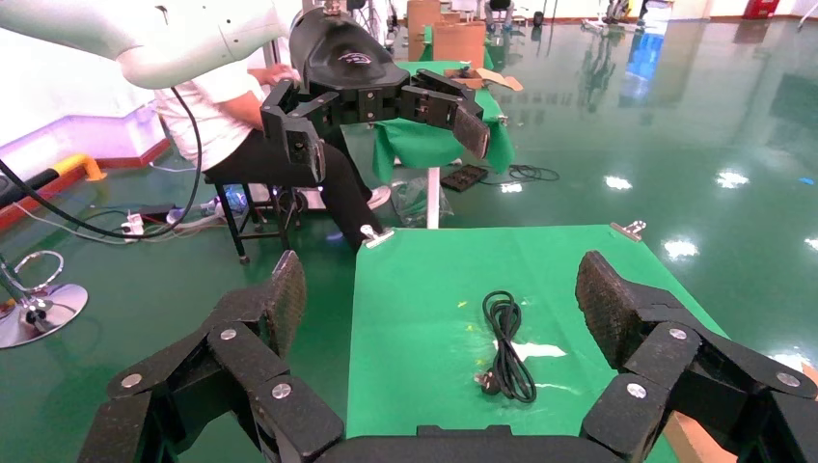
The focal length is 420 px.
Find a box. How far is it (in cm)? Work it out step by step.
Location: (458, 39)
Opposite edges: (433, 44), (484, 44)
Span in pixels = 484 − 433 = 51 px
Actual span ≈ 38.6 cm
Distance = focal length × actual span / span in pixels = 420 × 38.6 / 51 = 317.9 cm
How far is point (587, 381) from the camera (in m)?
0.592
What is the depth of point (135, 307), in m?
1.503
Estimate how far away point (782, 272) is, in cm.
175.2
